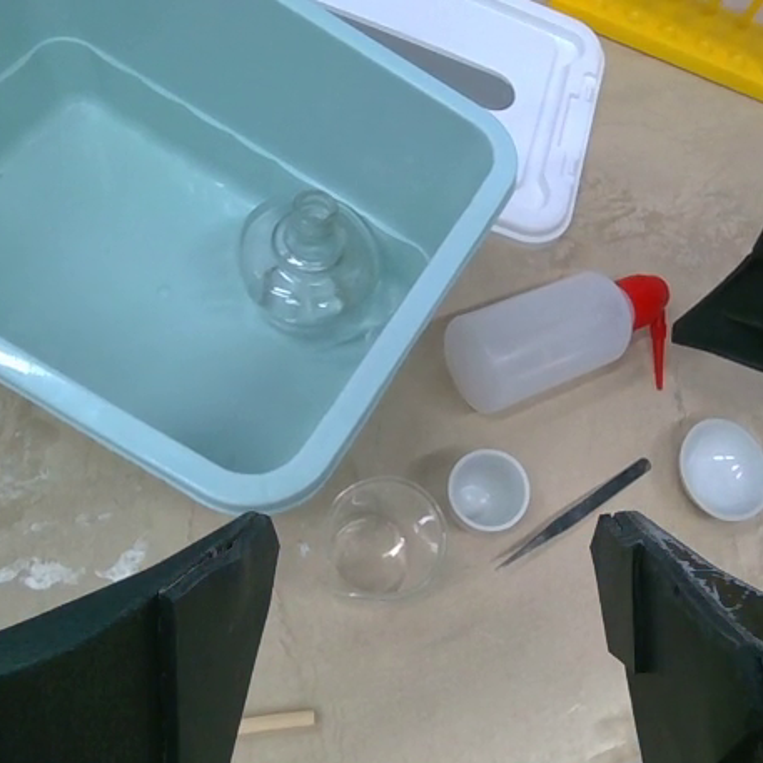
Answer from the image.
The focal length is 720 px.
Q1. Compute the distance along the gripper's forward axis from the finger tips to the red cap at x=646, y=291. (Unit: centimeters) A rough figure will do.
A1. The red cap at x=646, y=291 is 28cm ahead.

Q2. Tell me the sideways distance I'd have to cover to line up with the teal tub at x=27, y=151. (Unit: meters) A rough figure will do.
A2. My estimate is 0.26m left.

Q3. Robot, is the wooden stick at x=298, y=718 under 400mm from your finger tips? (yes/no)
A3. yes

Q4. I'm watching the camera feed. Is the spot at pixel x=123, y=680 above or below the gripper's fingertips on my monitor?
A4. In the shot, the spot at pixel x=123, y=680 is below the gripper's fingertips.

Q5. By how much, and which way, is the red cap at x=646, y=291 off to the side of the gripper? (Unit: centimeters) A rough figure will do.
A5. Probably 11cm right.

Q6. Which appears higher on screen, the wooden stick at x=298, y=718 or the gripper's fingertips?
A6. The gripper's fingertips are higher in the image.

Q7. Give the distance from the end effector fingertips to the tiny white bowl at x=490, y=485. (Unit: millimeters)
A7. It's 247mm.

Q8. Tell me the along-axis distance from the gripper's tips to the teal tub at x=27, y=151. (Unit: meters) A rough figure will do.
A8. Looks like 0.31m.

